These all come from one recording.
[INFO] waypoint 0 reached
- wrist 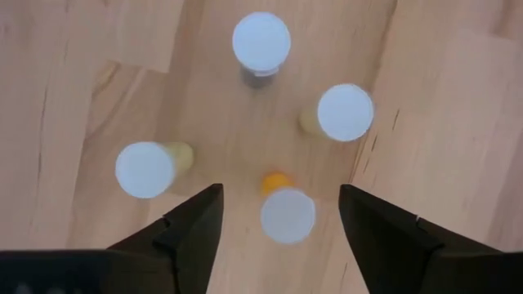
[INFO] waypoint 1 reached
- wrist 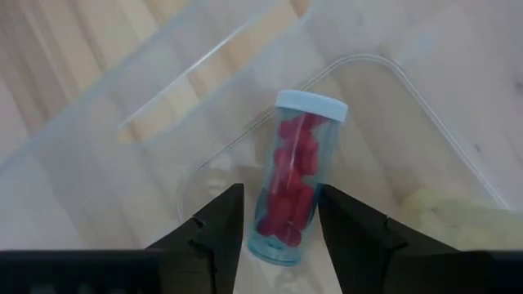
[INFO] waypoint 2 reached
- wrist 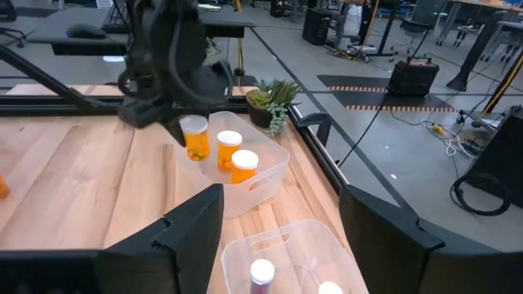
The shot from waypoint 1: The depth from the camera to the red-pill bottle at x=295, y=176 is ten centimetres.
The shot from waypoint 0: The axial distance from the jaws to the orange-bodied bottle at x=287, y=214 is one centimetre.
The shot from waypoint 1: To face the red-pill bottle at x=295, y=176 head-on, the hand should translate zero centimetres right and one centimetre up.
